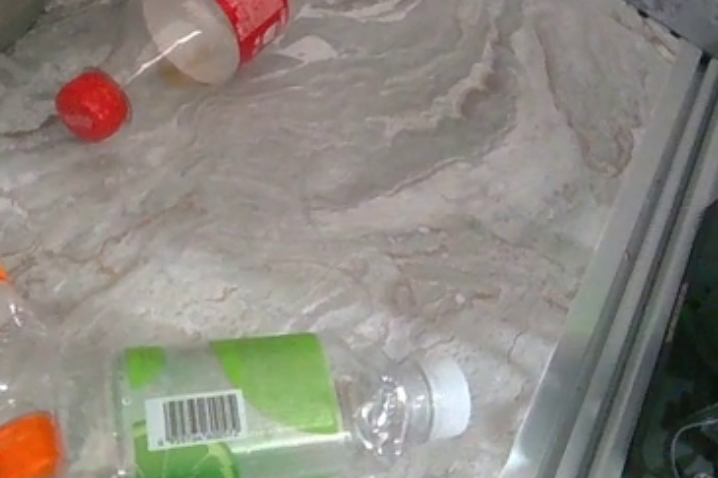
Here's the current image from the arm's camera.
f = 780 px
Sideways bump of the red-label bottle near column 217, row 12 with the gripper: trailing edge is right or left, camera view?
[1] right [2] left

1

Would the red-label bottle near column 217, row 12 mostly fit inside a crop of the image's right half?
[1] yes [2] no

2

